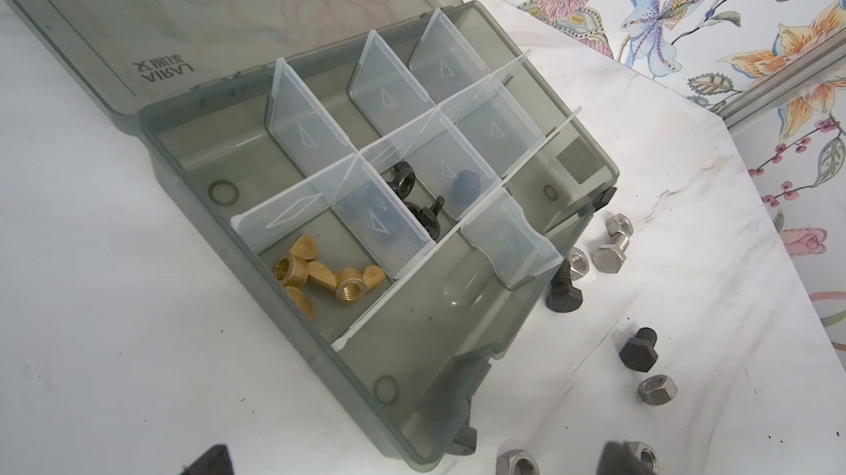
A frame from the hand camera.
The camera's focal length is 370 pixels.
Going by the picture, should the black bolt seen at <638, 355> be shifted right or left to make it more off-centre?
right
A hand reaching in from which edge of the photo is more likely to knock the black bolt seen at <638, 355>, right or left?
right
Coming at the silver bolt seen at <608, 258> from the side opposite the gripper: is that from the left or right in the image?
right
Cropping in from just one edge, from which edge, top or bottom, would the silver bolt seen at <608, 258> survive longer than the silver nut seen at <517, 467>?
bottom
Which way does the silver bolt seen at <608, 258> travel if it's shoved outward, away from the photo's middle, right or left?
right
